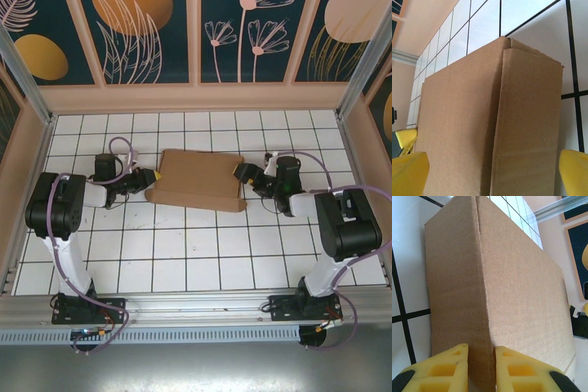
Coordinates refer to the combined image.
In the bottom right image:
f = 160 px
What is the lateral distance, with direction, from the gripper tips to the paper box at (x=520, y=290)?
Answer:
Right 3.2 centimeters
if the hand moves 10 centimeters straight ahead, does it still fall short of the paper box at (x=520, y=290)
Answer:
Nope
